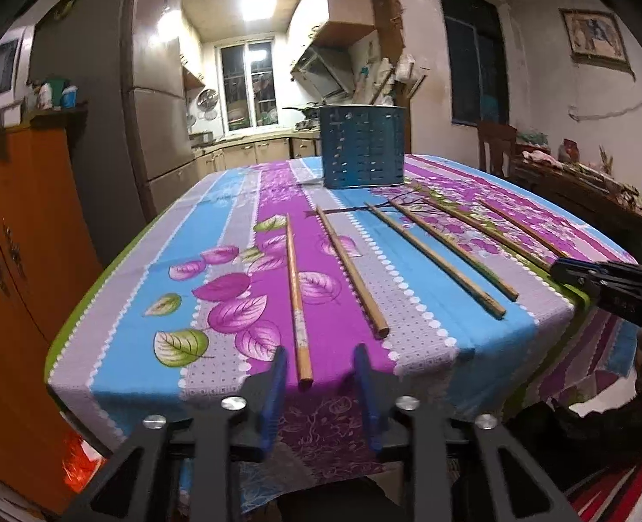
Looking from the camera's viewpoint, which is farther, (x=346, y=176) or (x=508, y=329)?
(x=346, y=176)

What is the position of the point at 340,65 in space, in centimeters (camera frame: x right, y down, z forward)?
(18.1, -182.3, 200.4)

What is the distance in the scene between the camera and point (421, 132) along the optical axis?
1.55 m

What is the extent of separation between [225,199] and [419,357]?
0.42 m

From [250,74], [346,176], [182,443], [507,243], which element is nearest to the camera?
[182,443]

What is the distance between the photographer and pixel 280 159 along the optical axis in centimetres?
304.3

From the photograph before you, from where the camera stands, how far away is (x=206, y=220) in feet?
1.19

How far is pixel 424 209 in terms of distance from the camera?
33.8cm

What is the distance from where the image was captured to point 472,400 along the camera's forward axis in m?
0.15

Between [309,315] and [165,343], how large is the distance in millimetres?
101

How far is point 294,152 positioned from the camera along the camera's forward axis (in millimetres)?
2690

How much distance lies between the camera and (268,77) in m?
3.02

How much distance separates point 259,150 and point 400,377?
127.46 inches

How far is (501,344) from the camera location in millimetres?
136

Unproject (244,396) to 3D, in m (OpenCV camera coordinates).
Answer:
(-0.026, 0.046, 0.081)

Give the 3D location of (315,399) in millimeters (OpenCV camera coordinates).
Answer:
(-3, 71, 126)

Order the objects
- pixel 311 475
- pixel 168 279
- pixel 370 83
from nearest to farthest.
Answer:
1. pixel 311 475
2. pixel 168 279
3. pixel 370 83

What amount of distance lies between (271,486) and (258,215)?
0.32m

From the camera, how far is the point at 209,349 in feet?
0.49

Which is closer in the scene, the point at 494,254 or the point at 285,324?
the point at 285,324

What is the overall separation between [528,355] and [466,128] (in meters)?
2.04

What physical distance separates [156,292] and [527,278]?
33.3 centimetres

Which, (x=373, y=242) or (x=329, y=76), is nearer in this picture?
(x=373, y=242)
